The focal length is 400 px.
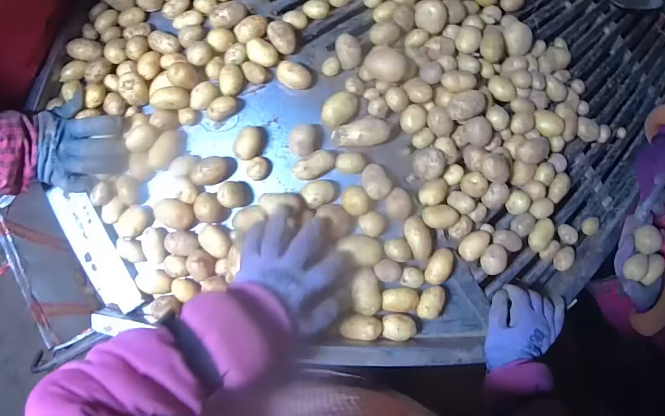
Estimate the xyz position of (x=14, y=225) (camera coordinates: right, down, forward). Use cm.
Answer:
(-61.5, 4.3, 59.0)

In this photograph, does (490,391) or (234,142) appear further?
(234,142)

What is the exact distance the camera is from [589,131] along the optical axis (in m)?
0.56

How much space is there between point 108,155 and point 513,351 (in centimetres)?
57.5

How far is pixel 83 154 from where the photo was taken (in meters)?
0.44

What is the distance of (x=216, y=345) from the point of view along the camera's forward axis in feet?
1.02

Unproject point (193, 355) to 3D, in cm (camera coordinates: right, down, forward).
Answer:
(-11.5, 12.5, 30.4)

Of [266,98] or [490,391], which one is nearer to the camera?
[490,391]

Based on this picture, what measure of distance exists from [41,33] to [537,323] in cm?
79.1

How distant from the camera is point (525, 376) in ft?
1.28

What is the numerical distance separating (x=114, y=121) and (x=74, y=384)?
334 mm

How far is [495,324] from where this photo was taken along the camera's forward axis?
0.47 metres

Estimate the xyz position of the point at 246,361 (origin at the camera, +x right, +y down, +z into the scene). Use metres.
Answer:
(-0.073, 0.134, 0.323)

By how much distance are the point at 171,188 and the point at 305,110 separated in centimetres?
20.8

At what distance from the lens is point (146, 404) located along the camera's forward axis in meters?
0.26

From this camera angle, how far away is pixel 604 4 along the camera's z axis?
639mm

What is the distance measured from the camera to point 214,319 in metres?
0.32

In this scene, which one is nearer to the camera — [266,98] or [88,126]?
[88,126]

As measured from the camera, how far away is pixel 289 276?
40.5cm

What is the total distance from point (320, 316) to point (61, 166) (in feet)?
1.24

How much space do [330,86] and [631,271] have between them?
0.51 metres
